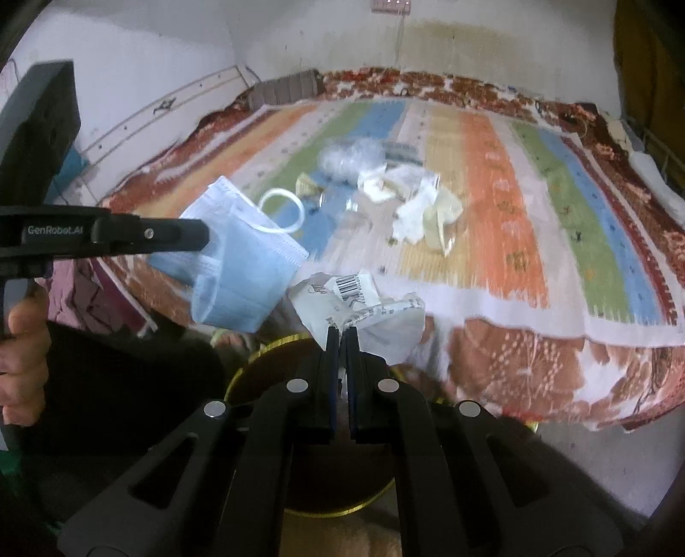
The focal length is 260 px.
1. Check whether the camera can see a crumpled light-blue face mask. (Y/N)
Y.
2. Where in the image do you see a gold-rimmed round bin, and how far from the camera (in metres)? Not visible? Then just say "n/a".
(274, 347), 0.346 m
3. Is the spot at pixel (271, 360) nearer to the point the photo was taken from than the spot at pixel (477, 361)? (Y/N)
N.
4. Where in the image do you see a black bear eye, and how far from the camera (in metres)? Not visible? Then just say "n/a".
n/a
5. distance from camera to the spot at pixel (257, 63) in metres?
About 1.174 m.
